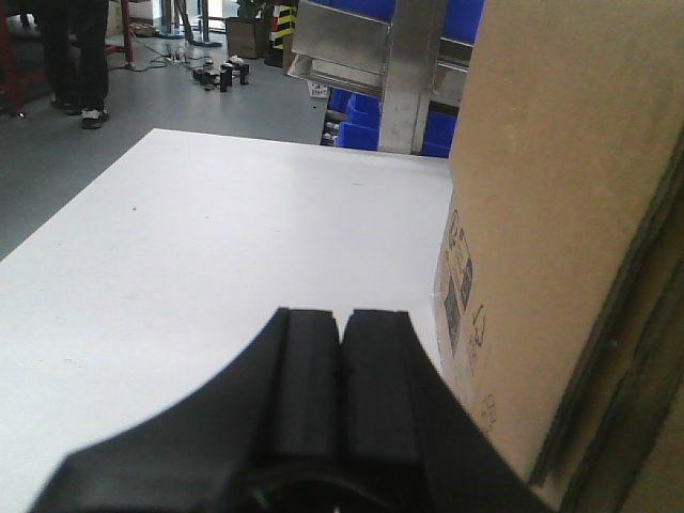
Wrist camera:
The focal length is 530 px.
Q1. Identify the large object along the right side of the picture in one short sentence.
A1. It is a brown cardboard box.

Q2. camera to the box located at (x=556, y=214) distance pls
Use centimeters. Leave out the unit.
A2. 16.2

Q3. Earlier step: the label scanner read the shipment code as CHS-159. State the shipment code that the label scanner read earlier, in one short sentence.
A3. The shipment code was CHS-159.

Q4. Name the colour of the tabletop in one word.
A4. White

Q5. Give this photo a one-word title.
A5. Workshop

